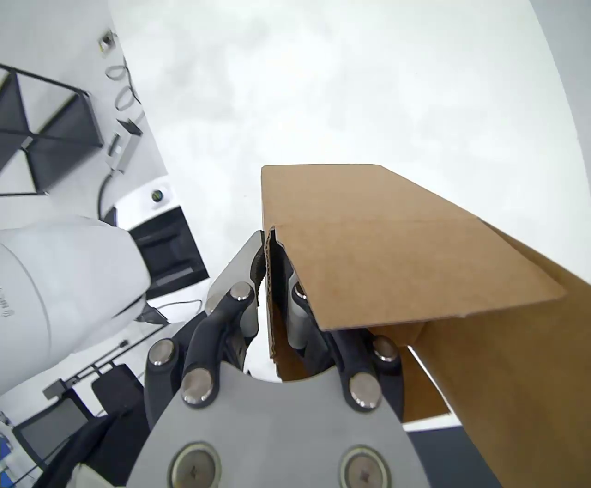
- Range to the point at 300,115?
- ~335 mm
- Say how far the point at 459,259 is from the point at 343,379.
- ~65 mm
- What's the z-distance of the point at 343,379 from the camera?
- ~62 mm
